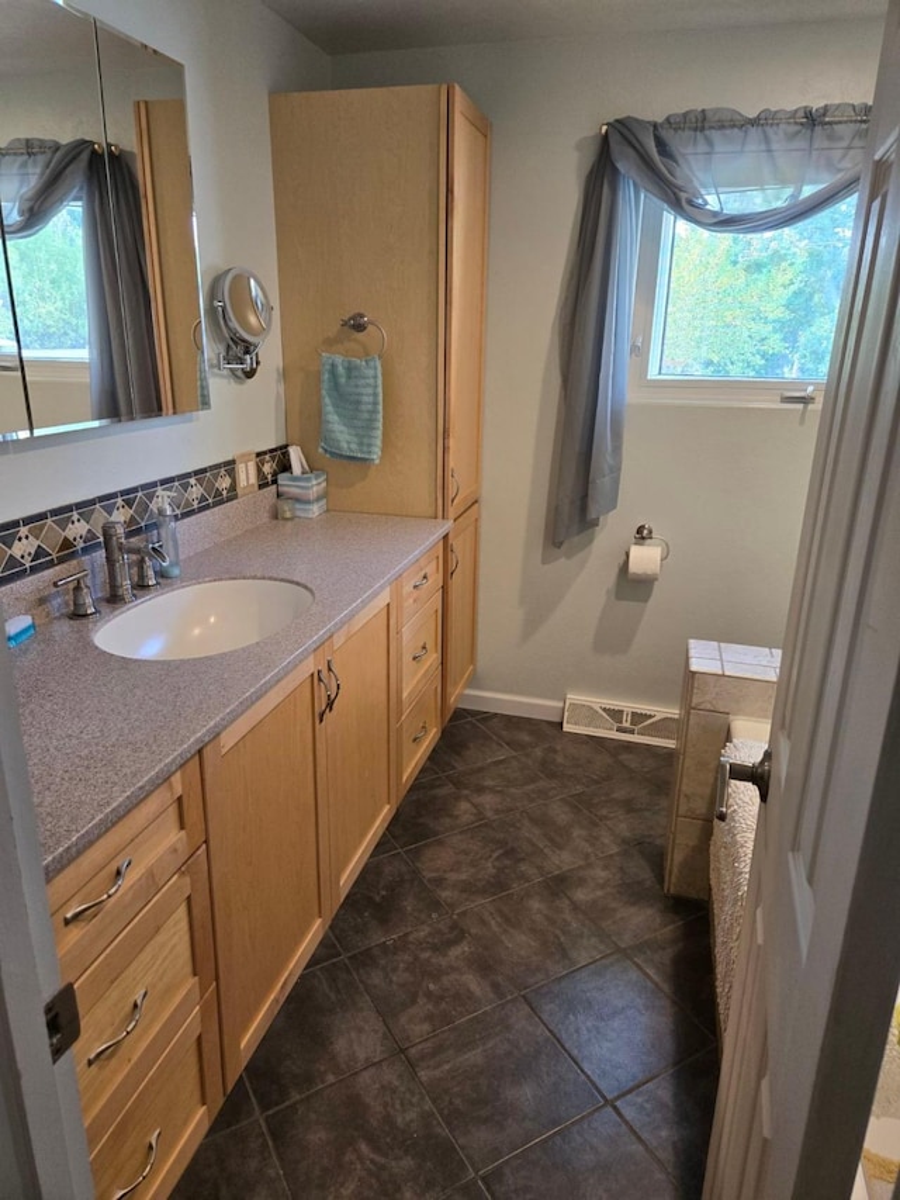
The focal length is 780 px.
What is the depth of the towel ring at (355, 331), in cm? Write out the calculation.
Opposite edges: (319, 349), (386, 349)
Physical size ≈ 21.8 cm
Size in pixels = 386 - 319 = 67 px
Depth = focal length * physical size / size in pixels = 780 * 21.8 / 67 = 253.8 cm
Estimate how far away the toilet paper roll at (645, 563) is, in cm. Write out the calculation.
Opposite edges: (648, 540), (648, 580)
Physical size ≈ 14.8 cm
Size in pixels = 580 - 540 = 40 px
Depth = focal length * physical size / size in pixels = 780 * 14.8 / 40 = 288.6 cm
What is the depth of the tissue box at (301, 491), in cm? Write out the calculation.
Opposite edges: (276, 494), (326, 494)
Physical size ≈ 16.5 cm
Size in pixels = 326 - 276 = 50 px
Depth = focal length * physical size / size in pixels = 780 * 16.5 / 50 = 257.4 cm
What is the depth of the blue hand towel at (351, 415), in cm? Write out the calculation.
Opposite edges: (351, 357), (351, 462)
Physical size ≈ 34.6 cm
Size in pixels = 462 - 357 = 105 px
Depth = focal length * physical size / size in pixels = 780 * 34.6 / 105 = 257.0 cm
